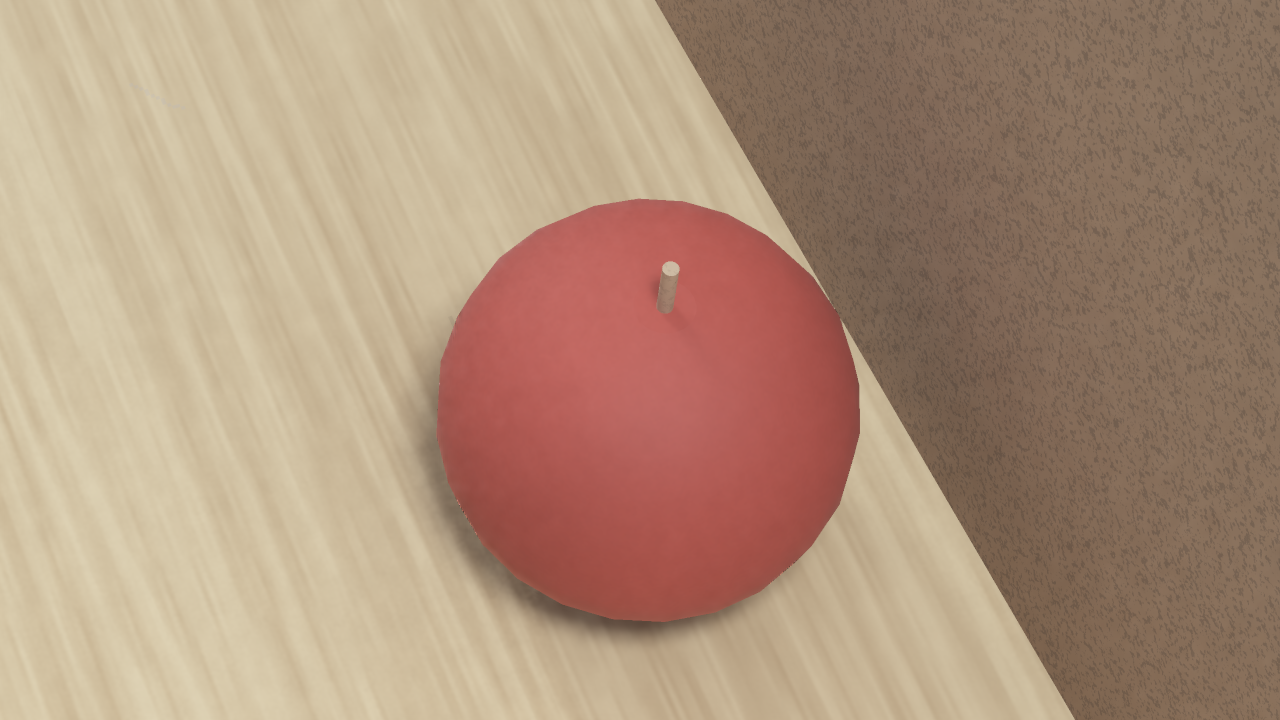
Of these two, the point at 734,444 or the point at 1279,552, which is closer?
the point at 1279,552

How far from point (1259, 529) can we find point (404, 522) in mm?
152

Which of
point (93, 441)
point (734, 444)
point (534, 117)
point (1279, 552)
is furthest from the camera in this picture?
point (534, 117)

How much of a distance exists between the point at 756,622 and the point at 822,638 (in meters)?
0.01

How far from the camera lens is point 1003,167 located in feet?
1.75

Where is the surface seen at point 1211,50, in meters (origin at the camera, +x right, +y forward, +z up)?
(0.071, 0.461, 0.038)

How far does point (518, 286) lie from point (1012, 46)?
85 mm

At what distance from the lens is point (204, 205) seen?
2.022 feet

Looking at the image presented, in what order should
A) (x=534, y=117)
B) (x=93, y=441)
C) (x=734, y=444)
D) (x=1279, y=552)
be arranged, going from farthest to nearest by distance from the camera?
(x=534, y=117) → (x=93, y=441) → (x=734, y=444) → (x=1279, y=552)

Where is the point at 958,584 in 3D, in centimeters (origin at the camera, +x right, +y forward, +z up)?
(5.0, 59.0, -3.6)

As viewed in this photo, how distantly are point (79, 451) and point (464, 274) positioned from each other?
0.07 metres

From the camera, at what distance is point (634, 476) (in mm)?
537

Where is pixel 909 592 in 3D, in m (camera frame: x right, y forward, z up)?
(0.043, 0.589, -0.037)

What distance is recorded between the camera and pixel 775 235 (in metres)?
0.62

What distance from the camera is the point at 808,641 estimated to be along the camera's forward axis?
0.58 metres

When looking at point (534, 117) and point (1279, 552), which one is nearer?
point (1279, 552)

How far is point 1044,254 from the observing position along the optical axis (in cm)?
52.9

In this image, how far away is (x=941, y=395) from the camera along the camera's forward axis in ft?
1.92

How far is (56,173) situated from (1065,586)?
0.596 ft

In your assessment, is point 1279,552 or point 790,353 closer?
point 1279,552

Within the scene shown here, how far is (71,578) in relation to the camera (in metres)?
0.58

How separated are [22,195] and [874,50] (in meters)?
0.15

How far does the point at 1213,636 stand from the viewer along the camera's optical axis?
520 mm
